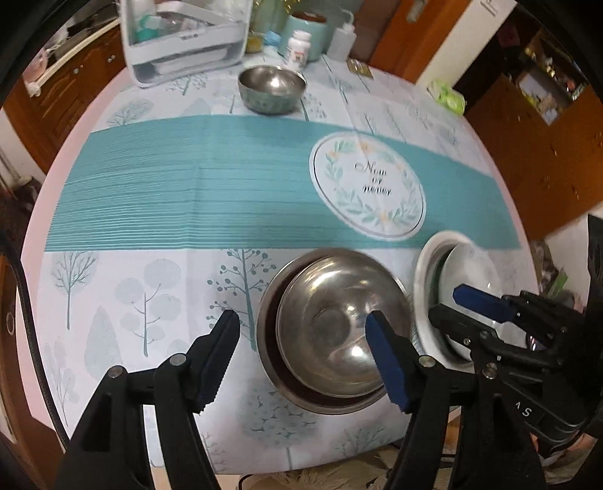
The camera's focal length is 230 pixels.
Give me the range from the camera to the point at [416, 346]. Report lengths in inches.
9.8 inches
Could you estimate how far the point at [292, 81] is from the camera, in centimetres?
30.7 centimetres
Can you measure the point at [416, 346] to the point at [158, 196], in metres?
0.368 metres
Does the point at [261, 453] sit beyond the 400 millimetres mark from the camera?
no
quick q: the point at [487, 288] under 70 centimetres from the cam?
yes
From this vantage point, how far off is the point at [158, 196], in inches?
9.4 inches
